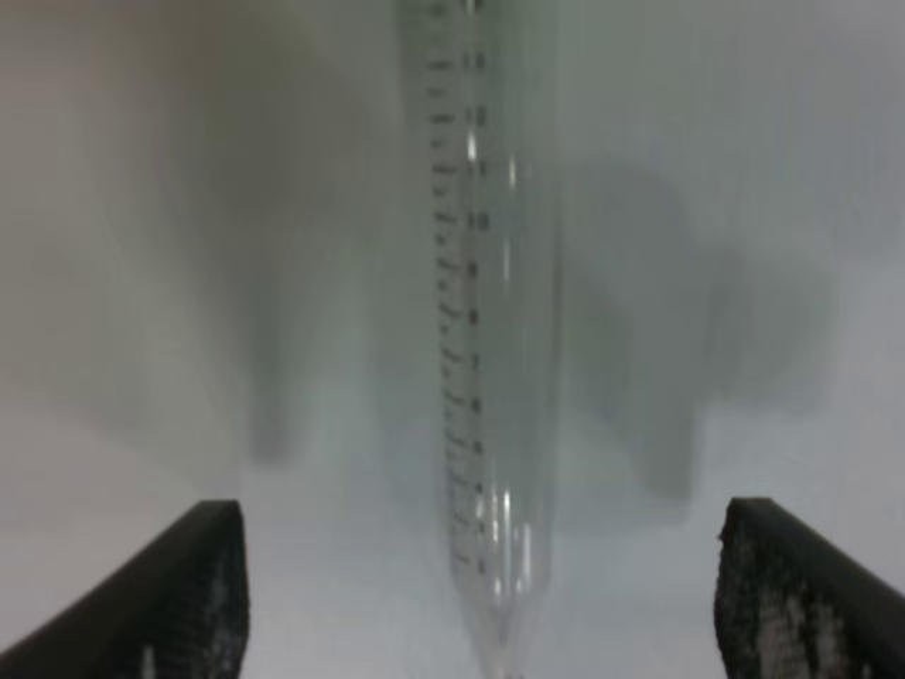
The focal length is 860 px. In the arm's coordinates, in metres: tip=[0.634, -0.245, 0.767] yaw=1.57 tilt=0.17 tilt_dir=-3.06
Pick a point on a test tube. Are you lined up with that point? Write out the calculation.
Test tube: pixel (489, 355)
Where the gripper would land: (467, 492)
Gap right in the picture ≈ 0.004 m
Gap up in the picture ≈ 0.023 m
Picture right, in the arm's axes = (cos(yaw), sin(yaw)) = (cos(1.57), sin(1.57)) = (0.001, 1.000)
Picture up, in the arm's axes = (-sin(yaw), cos(yaw)) = (-1.000, 0.001)
Move = gap right × picture right + gap up × picture up = 0.004 × (0.001, 1.000) + 0.023 × (-1.000, 0.001) = (-0.023, 0.004) m
Target = tip + move = (0.634, -0.245) + (-0.023, 0.004) = (0.611, -0.241) m
Distance to move = √((-0.023)² + 0.004²) = 0.023 m
Lined up (within 0.02 m)? 0.023 ≥ 0.02, so no
